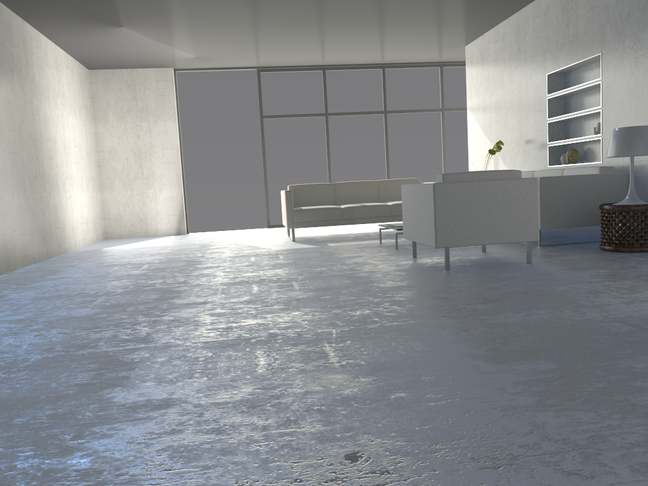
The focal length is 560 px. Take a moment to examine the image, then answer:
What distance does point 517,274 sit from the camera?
3.49 m

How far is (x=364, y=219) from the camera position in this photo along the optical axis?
6552mm

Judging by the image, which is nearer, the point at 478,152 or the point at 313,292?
the point at 313,292

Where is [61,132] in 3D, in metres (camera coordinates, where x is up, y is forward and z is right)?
(1.34, 6.79, -3.17)

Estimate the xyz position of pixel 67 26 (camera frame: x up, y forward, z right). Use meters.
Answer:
(2.36, 6.10, -2.79)

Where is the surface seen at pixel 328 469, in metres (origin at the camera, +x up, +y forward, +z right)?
(-0.49, 1.22, 0.01)

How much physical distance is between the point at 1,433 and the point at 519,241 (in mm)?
3266

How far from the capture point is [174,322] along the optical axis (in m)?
2.71

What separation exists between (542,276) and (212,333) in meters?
2.03

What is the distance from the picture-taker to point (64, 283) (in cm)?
418

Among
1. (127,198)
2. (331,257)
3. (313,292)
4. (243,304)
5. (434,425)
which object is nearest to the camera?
(434,425)

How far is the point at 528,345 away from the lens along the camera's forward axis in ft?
6.68

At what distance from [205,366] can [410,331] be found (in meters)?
0.84

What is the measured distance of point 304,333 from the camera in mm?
2368

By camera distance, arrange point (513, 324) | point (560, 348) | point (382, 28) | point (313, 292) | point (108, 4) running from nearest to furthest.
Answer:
point (560, 348) → point (513, 324) → point (313, 292) → point (108, 4) → point (382, 28)

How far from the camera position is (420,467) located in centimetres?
121

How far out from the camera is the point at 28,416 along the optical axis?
5.33 feet

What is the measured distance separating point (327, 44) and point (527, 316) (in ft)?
19.5

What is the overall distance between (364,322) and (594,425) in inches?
48.9

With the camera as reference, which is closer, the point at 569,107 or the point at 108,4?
the point at 108,4

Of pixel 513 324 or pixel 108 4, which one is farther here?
pixel 108 4

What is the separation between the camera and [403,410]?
152 cm

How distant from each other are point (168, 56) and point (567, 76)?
16.7ft
